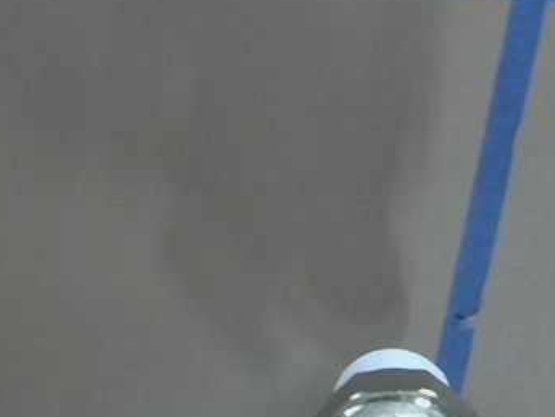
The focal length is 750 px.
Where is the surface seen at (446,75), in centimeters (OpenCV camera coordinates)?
(4.9, -3.9, 21.5)

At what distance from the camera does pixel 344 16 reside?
0.704 ft

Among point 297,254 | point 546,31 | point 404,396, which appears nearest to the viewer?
point 404,396

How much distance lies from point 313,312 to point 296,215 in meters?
0.031

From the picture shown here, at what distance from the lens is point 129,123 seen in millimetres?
229

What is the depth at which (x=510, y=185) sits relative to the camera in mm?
219

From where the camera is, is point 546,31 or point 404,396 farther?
point 546,31

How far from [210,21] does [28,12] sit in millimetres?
54

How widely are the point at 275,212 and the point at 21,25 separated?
9.3cm

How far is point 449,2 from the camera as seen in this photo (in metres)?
0.210

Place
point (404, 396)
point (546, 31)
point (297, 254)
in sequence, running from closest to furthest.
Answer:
point (404, 396) → point (546, 31) → point (297, 254)

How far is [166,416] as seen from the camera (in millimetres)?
249

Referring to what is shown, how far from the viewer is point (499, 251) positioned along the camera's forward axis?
22.4 cm

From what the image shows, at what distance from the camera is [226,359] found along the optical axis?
242 mm

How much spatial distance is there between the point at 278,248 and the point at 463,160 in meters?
0.062

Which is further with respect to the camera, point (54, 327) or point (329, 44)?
point (54, 327)

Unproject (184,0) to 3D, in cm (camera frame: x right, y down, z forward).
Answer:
(-2.7, -6.1, 21.9)

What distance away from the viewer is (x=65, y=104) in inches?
9.05

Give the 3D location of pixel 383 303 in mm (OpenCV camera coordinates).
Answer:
(33, 29, 232)

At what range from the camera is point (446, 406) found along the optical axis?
0.183 metres

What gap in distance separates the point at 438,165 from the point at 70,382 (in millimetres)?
135
